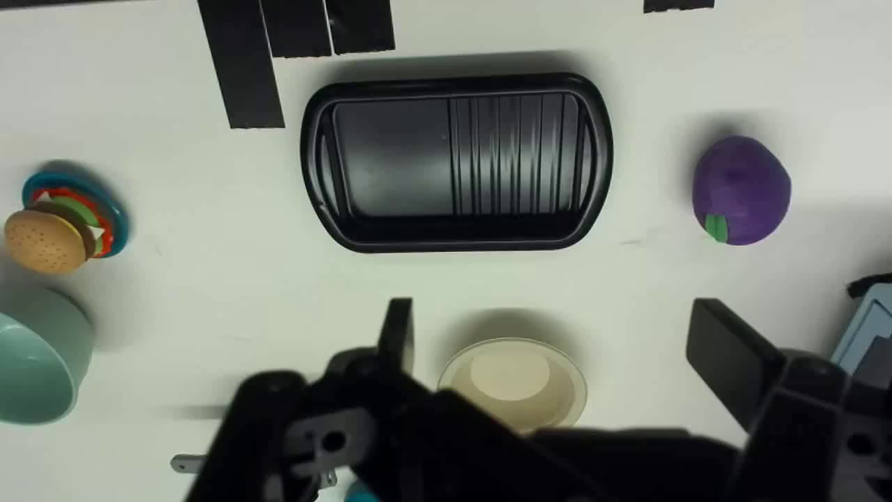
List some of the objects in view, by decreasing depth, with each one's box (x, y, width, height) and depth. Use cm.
beige bowl: [438, 338, 149, 96]; 58.3 cm
teal object: [0, 287, 93, 138]; 52.2 cm
blue plate: [22, 172, 108, 86]; 48.2 cm
toy hamburger: [4, 172, 124, 102]; 47.1 cm
black rectangular tray: [301, 73, 312, 179]; 45.0 cm
black tape strip: [198, 0, 86, 128]; 41.3 cm
purple toy eggplant: [693, 136, 99, 109]; 39.4 cm

